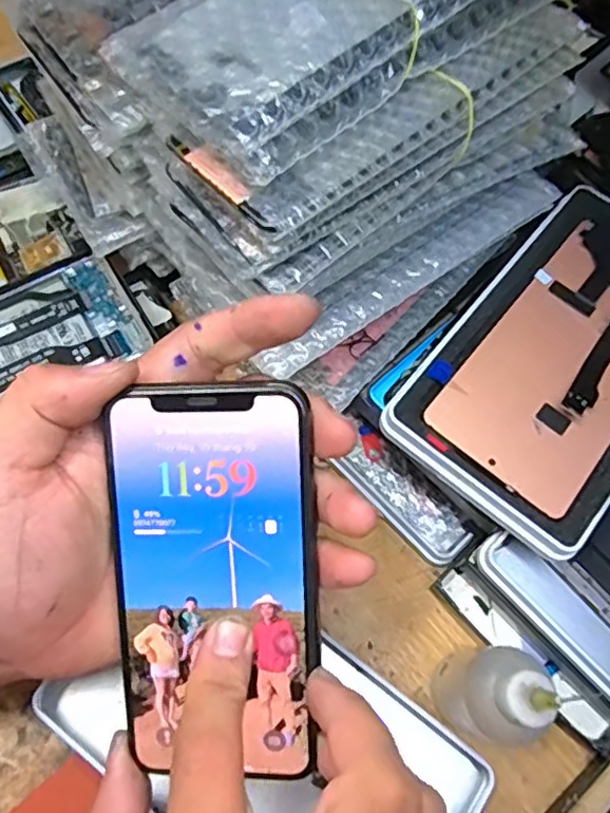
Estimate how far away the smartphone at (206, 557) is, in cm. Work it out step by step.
Edge pixels: (232, 382), (250, 777)
Actual size across the view ≈ 13.6 cm
Size in the image = √((250 − 232)² + (777 − 382)²) = 395 px
Focal length ≈ 640 px
Depth = focal length × actual size ÷ size in the image = 640 × 13.6 ÷ 395 = 22.0 cm
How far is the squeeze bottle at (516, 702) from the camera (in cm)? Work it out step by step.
Edge pixels: (433, 700), (583, 700)
Actual size across the view ≈ 6.1 cm
Size in the image = 583 − 433 = 150 px
Depth = focal length × actual size ÷ size in the image = 640 × 6.1 ÷ 150 = 26.0 cm
